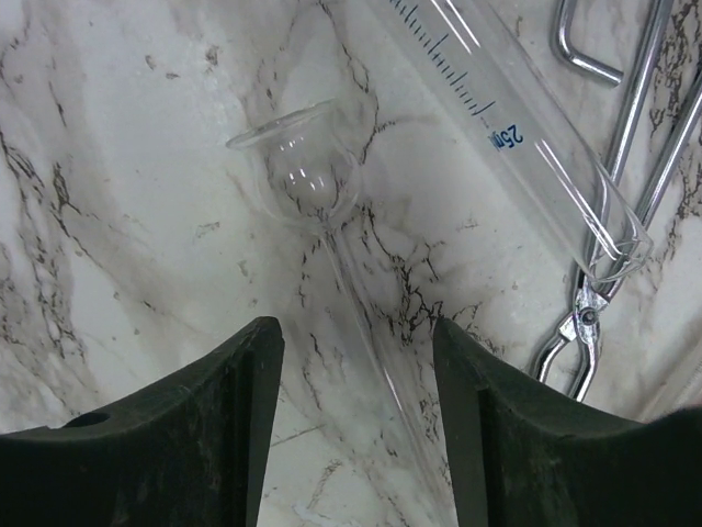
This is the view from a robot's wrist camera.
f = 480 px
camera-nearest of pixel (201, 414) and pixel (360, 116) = pixel (201, 414)
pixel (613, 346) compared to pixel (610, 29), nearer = pixel (610, 29)
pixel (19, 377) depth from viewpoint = 18.5 centimetres
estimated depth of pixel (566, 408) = 7.5 centimetres
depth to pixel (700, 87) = 13.1 centimetres
